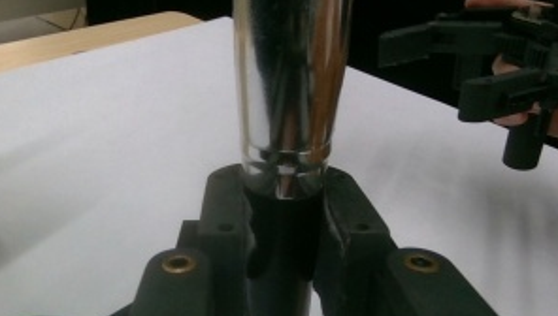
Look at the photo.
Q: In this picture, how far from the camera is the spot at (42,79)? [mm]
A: Somewhere near 366 millimeters.
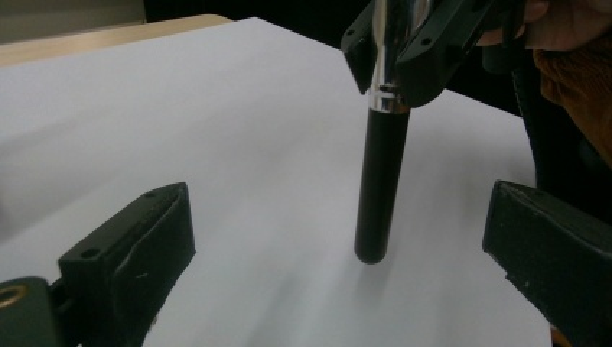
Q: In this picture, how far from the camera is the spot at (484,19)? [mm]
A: Somewhere near 110 millimeters.
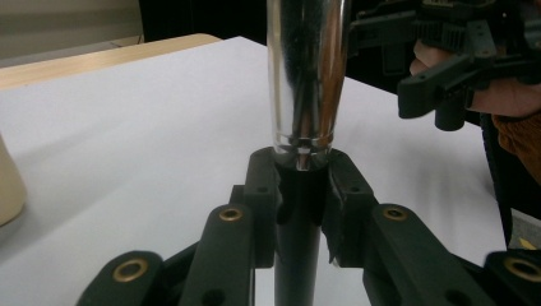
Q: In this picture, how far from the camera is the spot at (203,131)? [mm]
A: Somewhere near 300 millimeters.
